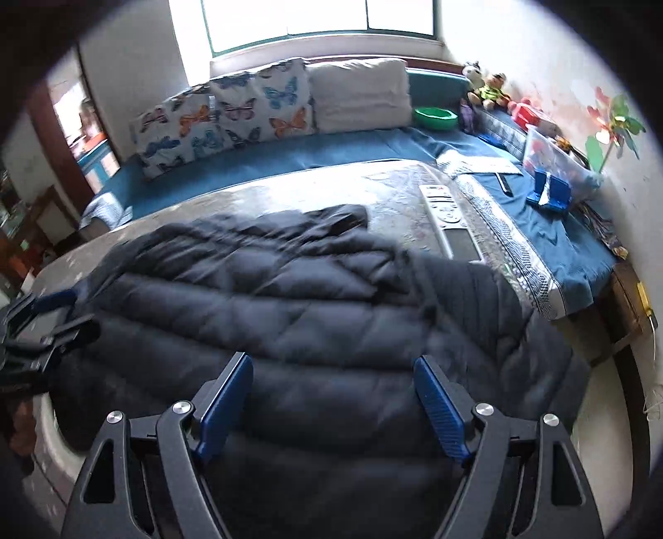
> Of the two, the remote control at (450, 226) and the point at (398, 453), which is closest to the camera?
That's the point at (398, 453).
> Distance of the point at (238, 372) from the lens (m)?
The camera is 0.09 meters from the point at (238, 372).
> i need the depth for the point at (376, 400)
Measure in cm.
It's about 10 centimeters away.
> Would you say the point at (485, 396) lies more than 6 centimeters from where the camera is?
Yes
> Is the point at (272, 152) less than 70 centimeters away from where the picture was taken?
No
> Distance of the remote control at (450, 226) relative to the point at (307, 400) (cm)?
roughly 24 centimeters
